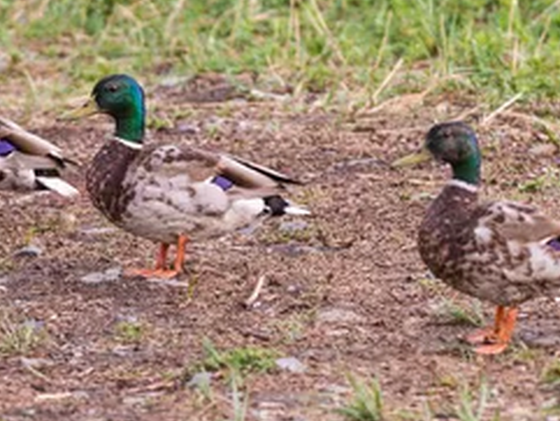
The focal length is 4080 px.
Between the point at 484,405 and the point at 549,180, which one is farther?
the point at 549,180

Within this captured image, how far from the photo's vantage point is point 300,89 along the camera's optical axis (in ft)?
58.0

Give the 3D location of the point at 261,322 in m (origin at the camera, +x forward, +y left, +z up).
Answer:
(12.68, 0.06, -0.35)

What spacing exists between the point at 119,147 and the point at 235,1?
17.1 ft

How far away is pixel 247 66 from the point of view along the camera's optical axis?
1828cm

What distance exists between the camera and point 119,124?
1401cm

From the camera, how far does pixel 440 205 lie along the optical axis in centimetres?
1212

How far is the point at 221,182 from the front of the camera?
13421mm

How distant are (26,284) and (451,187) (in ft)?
6.40

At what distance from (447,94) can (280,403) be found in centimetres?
646

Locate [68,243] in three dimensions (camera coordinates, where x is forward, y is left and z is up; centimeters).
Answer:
(1471, 76, -12)

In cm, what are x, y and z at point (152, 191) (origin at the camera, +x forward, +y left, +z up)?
(1331, 42, 6)

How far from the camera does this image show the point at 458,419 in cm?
1074

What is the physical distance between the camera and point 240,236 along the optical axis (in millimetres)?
14782

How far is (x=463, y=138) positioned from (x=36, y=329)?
56.6 inches

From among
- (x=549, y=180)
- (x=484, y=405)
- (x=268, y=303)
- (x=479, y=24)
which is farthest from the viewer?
(x=479, y=24)

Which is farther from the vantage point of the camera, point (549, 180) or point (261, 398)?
point (549, 180)

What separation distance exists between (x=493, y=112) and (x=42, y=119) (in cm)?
206

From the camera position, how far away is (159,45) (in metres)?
19.0

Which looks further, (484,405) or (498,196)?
(498,196)

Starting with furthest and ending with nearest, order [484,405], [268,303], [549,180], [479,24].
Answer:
1. [479,24]
2. [549,180]
3. [268,303]
4. [484,405]

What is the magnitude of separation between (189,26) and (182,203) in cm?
584

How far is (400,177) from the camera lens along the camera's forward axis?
15.8 meters
